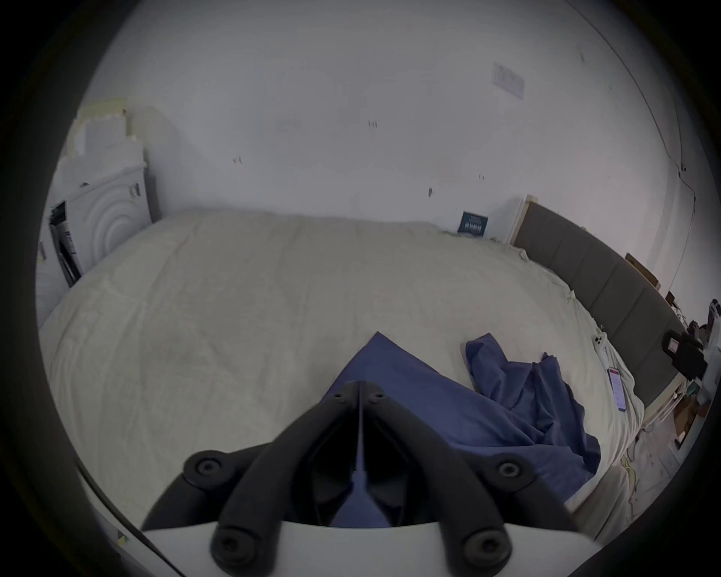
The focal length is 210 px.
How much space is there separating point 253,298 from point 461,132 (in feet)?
3.655

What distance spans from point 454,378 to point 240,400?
0.347 m

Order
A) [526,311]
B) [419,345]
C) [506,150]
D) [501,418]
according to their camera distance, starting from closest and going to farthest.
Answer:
[501,418], [419,345], [526,311], [506,150]

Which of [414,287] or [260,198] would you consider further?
[260,198]

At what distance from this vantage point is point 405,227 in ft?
3.083

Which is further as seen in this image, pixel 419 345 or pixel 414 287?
pixel 414 287

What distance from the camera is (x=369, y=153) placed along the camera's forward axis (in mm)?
846

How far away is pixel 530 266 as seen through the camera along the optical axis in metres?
0.765

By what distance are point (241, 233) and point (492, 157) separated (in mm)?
1225

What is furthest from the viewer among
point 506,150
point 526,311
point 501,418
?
point 506,150

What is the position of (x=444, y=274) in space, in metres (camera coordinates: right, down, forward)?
(0.250, -0.043, 0.608)

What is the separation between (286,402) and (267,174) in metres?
0.994

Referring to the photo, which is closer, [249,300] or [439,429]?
[439,429]

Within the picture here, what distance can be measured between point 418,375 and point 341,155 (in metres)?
0.934

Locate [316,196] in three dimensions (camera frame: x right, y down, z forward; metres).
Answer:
(-0.216, -0.447, 0.951)

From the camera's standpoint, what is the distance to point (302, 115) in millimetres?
720

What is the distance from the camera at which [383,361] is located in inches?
13.35

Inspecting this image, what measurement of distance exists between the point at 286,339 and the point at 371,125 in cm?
93.5

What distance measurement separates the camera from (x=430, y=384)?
30.8cm

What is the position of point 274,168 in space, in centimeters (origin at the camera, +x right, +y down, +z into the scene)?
(-41.0, -57.5, 85.2)

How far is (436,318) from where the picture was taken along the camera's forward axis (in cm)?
44.6

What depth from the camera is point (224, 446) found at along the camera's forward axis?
18.9 cm

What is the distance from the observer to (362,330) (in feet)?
1.290
